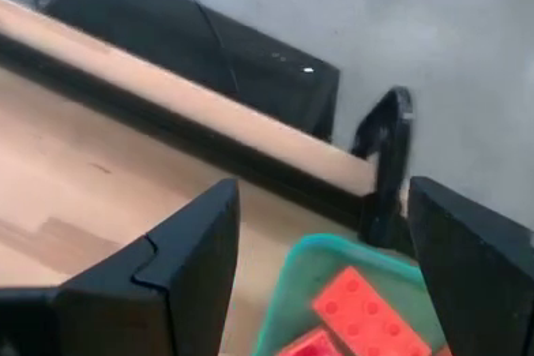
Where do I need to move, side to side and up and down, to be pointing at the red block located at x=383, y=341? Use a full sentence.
Along its own axes, the gripper should go toward the red block located at x=383, y=341 by 4.2 cm to the right and 14.5 cm down.
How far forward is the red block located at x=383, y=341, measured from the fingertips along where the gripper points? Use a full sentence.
The along-axis distance from the fingertips to the red block located at x=383, y=341 works out to 9.0 cm.
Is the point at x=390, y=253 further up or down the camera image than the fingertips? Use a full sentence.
The point at x=390, y=253 is further down in the camera image.
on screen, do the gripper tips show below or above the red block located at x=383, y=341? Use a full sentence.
The gripper tips appear above the red block located at x=383, y=341 in the shot.
